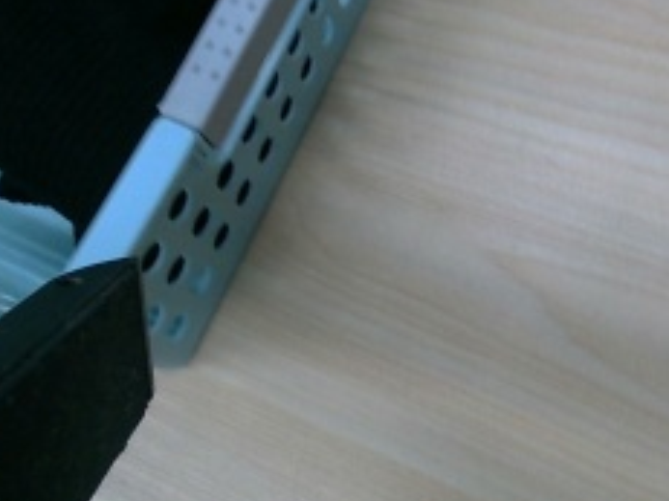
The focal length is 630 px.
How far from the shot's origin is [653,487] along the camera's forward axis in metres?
0.168

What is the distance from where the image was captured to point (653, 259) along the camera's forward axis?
183 millimetres

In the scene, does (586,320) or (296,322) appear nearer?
(586,320)

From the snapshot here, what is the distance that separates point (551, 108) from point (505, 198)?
0.114 feet

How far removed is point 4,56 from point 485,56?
0.480ft

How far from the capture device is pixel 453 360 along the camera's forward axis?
190 millimetres

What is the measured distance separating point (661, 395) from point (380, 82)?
0.441ft

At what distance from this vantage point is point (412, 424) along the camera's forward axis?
0.188 metres

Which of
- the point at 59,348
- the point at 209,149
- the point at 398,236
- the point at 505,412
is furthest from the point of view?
the point at 398,236

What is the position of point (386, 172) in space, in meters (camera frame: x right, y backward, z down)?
(0.018, -0.209, -0.026)

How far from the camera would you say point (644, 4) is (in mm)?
203

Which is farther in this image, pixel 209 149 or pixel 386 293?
pixel 386 293

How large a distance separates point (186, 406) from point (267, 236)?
2.39 inches

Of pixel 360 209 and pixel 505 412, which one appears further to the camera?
pixel 360 209

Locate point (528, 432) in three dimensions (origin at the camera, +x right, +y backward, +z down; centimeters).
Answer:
(5.7, -18.0, 5.3)

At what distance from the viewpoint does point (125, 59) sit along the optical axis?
0.194 metres

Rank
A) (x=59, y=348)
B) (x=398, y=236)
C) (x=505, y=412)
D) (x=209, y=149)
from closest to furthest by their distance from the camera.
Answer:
1. (x=59, y=348)
2. (x=209, y=149)
3. (x=505, y=412)
4. (x=398, y=236)

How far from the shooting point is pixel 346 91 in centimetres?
22.0

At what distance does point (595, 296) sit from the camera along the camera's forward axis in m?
0.184

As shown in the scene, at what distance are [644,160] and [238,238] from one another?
0.131m

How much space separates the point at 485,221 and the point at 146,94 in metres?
0.112

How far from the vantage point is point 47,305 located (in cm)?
8.0

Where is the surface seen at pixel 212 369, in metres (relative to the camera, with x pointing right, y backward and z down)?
(-0.039, -0.206, 0.038)
